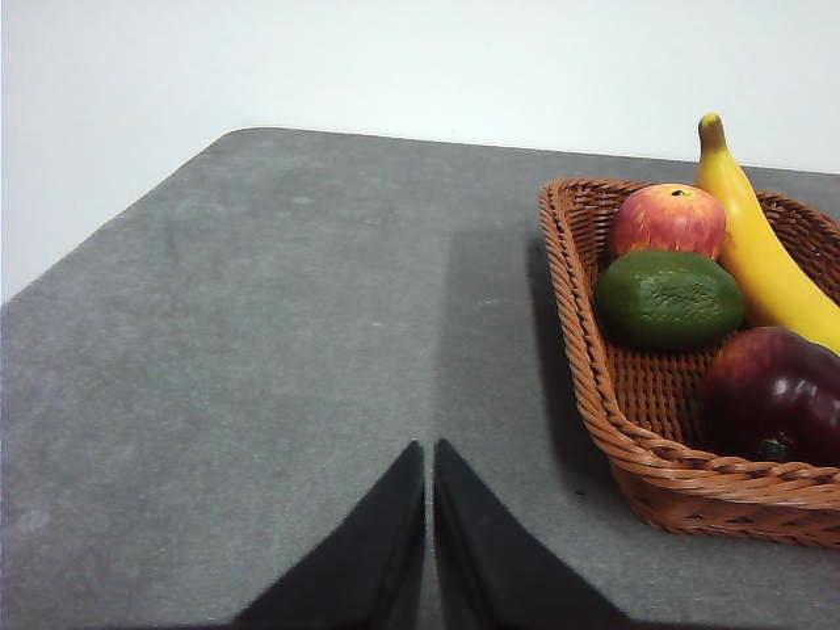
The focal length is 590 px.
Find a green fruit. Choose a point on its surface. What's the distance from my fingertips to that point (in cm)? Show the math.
Where the fingertips would meet: pixel (434, 458), depth ≈ 12.3 cm
Green fruit: pixel (660, 301), depth ≈ 32.0 cm
Ahead = object depth - fingertip depth = 32.0 - 12.3 = 19.7 cm
Right of the fingertips ≈ 12.2 cm
Down from the fingertips ≈ -3.7 cm
Total distance = sqrt(ahead^2 + right^2 + down^2) = sqrt(19.7^2 + 12.2^2 + (-3.7)^2) = 23.5 cm
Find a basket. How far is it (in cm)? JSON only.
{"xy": [637, 397], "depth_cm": 31.3}
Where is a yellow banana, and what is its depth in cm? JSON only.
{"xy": [782, 298], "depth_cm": 34.1}
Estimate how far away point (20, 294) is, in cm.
37.1
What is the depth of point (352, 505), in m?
0.25
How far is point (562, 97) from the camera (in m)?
0.67
